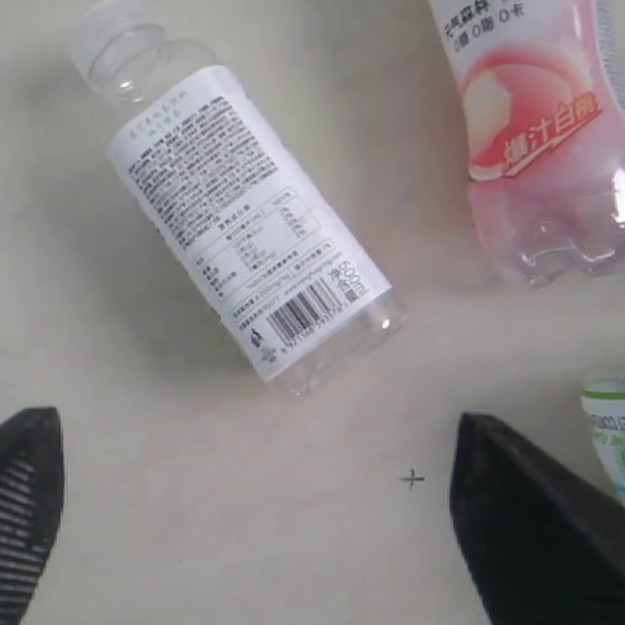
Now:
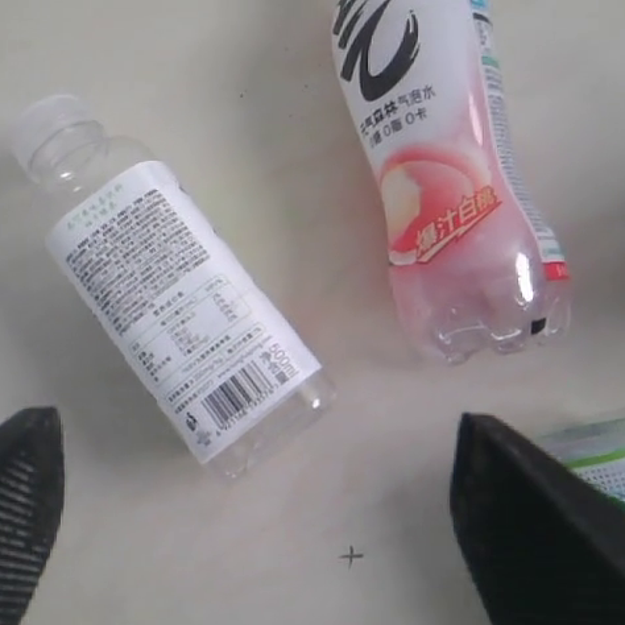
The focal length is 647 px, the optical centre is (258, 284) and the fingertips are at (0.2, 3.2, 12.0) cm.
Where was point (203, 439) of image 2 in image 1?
[268, 356]
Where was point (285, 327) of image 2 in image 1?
[354, 245]
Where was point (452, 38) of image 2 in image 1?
out of view
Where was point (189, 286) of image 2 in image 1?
[256, 199]
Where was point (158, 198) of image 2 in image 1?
[224, 105]
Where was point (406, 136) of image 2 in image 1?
[498, 36]
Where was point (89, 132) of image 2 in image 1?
[150, 36]
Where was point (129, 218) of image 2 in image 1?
[194, 126]
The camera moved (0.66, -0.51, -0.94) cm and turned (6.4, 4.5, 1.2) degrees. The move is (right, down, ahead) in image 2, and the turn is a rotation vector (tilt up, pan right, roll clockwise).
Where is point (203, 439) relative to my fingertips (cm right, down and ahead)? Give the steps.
Same point in image 1: (268, 356)
Lens distortion: small
Without the rotation = (268, 356) rotated by (-6.4, -4.5, -1.2) degrees = (219, 431)
Shift in x = 219 − 203 = 16 px
Pixels from centre = 219 − 258 = -39 px
Depth = (focal length × move right − pixels from centre × move ahead) ÷ shift = (647 × 0.66 − (-39) × (-0.94)) ÷ 16 = (427.02 − 36.66) ÷ 16 = 390.36 ÷ 16 = 24.4 cm
Right of the camera = (x − centre x) × depth ÷ focal length = (203 − 258) × 24.4 ÷ 647 = -2.1 cm
Down from the camera = (y − centre y) × depth ÷ focal length = (439 − 284) × 24.4 ÷ 647 = 5.8 cm
Offset = (right, down, depth) − fingertips = (-2.1, 5.8, 24.4) − (0.2, 3.2, 12.0) = (-2.3, 2.6, 12.4) cm
Is that point where the fingertips would close? no
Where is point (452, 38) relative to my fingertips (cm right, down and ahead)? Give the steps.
Same point in image 1: out of view, so can't triangulate
Estimated depth ≈ 25.4 cm
Right of the camera ≈ 7.6 cm
Down from the camera ≈ -9.5 cm
Offset = (right, down, depth) − fingertips = (7.6, -9.5, 25.4) − (0.2, 3.2, 12.0) = (7.4, -12.7, 13.4) cm
Is that point where the fingertips would close? no
